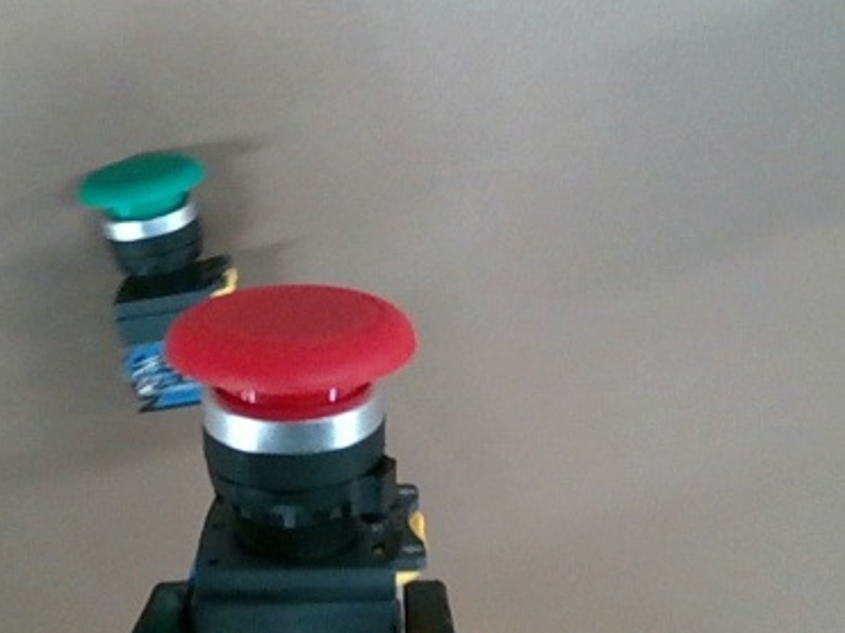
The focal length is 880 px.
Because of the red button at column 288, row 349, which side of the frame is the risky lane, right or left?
left

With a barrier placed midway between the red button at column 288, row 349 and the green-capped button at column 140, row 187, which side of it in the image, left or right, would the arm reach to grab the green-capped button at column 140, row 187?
left

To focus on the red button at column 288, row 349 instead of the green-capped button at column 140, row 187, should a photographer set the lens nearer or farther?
nearer

